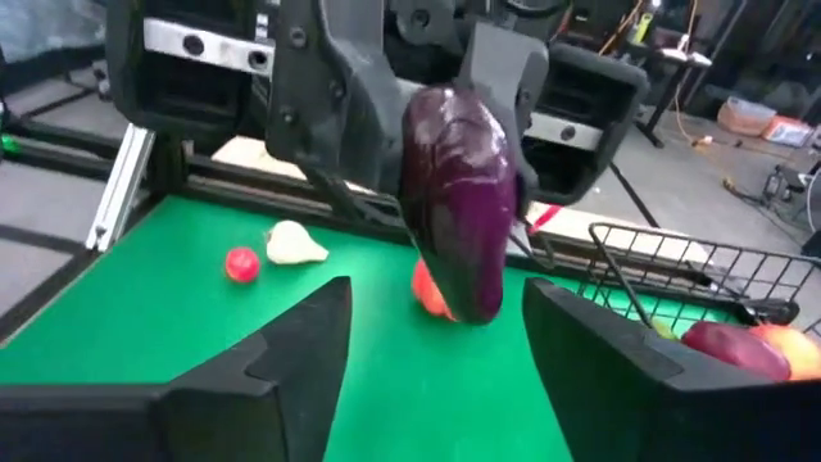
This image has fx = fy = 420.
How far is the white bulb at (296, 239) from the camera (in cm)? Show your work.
True size ≈ 4.2 cm
Edges: (296, 222), (296, 263)
Size in the image = 263 - 222 = 41 px
Depth = focal length × true size / size in the image = 420 × 4.2 / 41 = 43.0 cm
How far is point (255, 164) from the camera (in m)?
0.559
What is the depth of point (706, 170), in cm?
354.8
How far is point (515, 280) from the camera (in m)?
0.492
